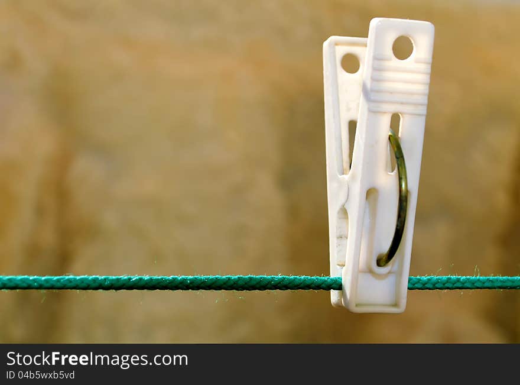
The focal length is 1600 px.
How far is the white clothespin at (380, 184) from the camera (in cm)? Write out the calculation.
Edge pixels: (378, 18), (378, 312)
Real size ~ 7.5 cm
Size in pixels = 312 - 18 = 294 px
Distance = focal length * real size / size in pixels = 1600 * 7.5 / 294 = 40.8 cm
